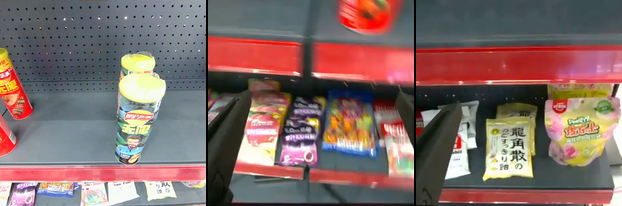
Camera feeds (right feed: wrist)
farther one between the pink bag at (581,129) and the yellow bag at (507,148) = The yellow bag
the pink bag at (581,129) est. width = 15.2 cm
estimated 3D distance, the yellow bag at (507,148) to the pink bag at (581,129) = 21.1 cm
